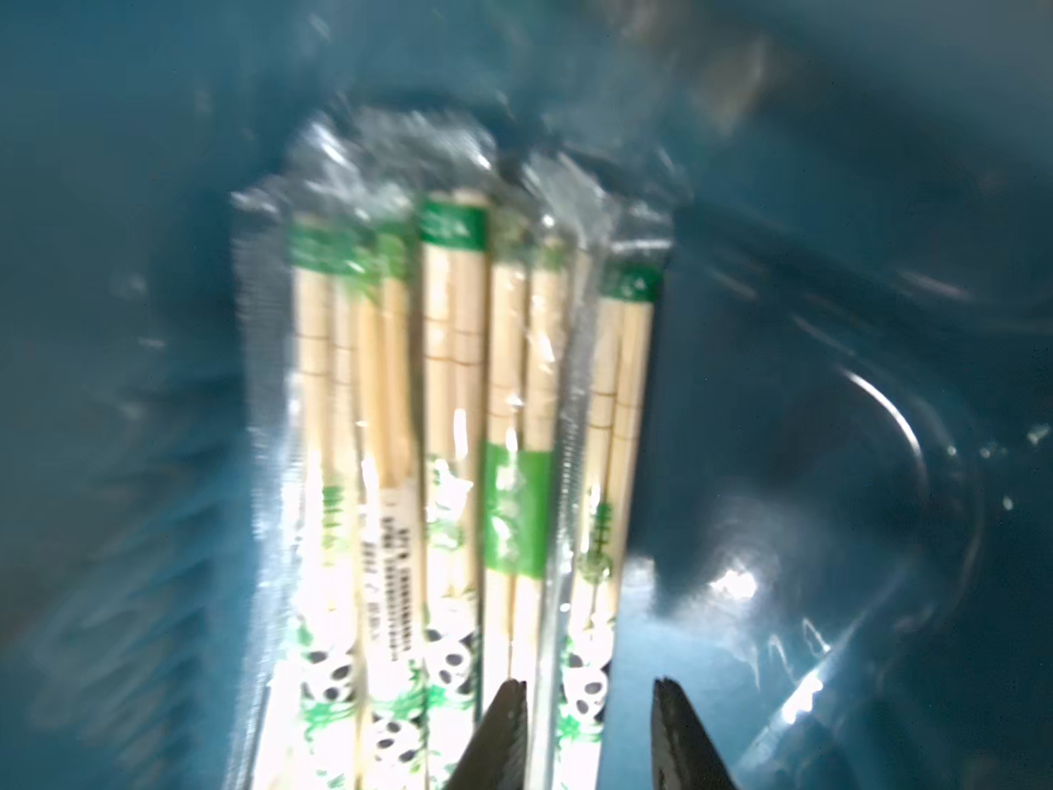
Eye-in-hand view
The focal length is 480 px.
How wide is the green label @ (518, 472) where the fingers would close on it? Somewhere near 12 mm.
